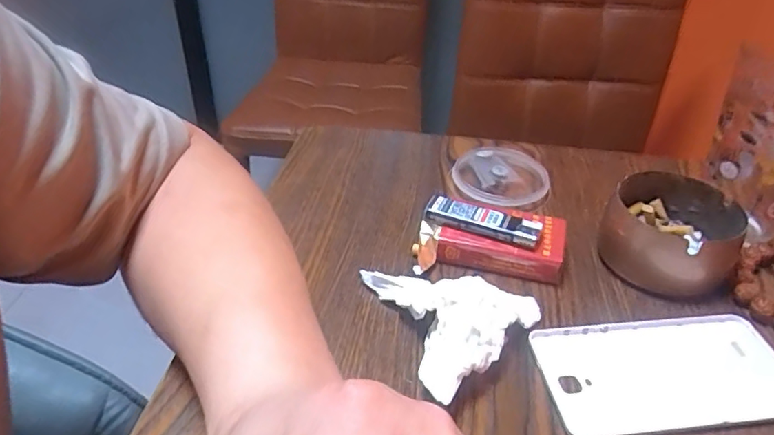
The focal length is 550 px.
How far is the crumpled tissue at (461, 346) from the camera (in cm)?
34.1
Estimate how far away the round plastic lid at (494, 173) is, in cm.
47.0
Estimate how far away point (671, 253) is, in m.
0.366
